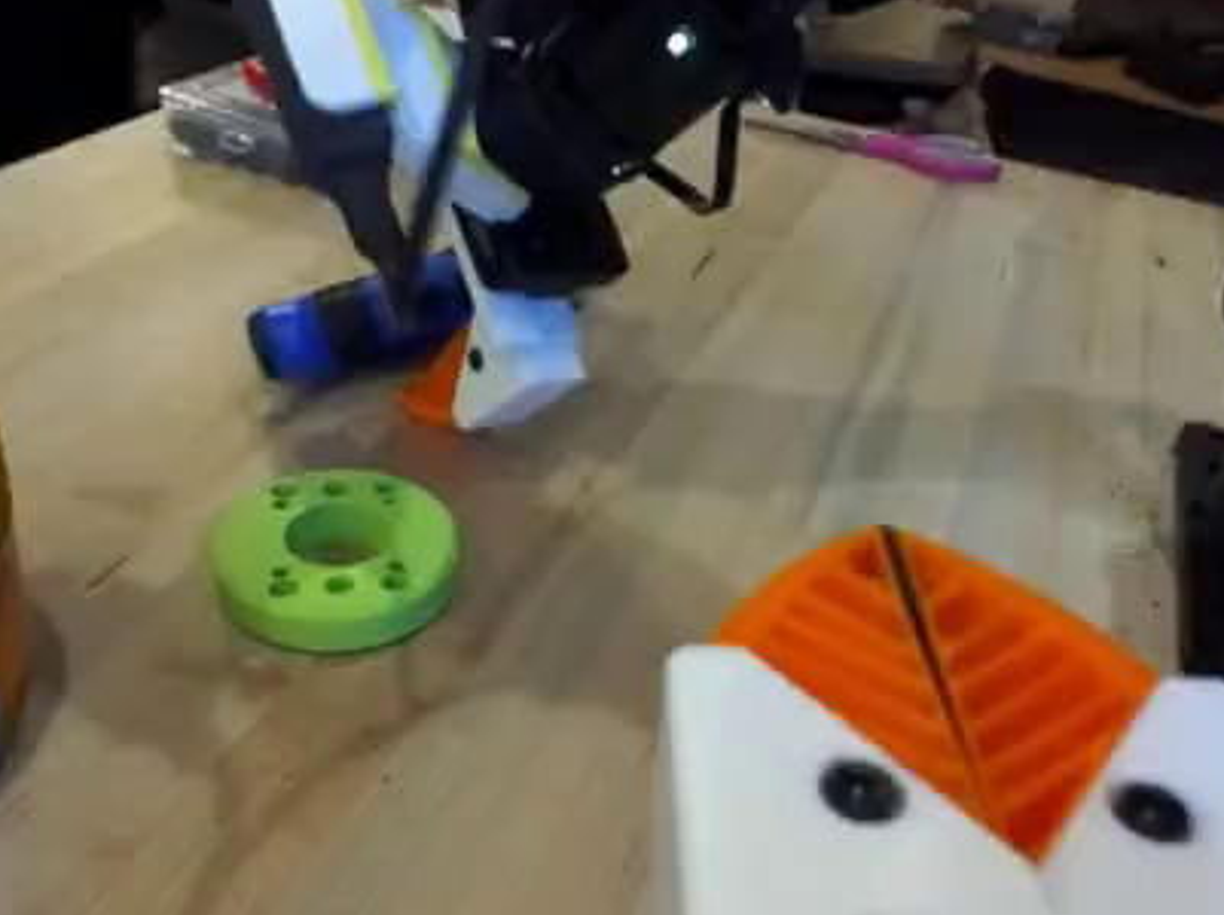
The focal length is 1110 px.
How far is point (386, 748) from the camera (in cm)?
35.6
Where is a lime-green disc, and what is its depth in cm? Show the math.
Location: (334, 544)
Edges: (215, 561), (456, 561)
Span in the image = 456 − 215 = 241 px
True span ≈ 8.4 cm
Depth = focal length × true span / span in the image = 1110 × 8.4 / 241 = 38.7 cm
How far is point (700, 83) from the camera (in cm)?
37.1
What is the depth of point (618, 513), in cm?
46.9
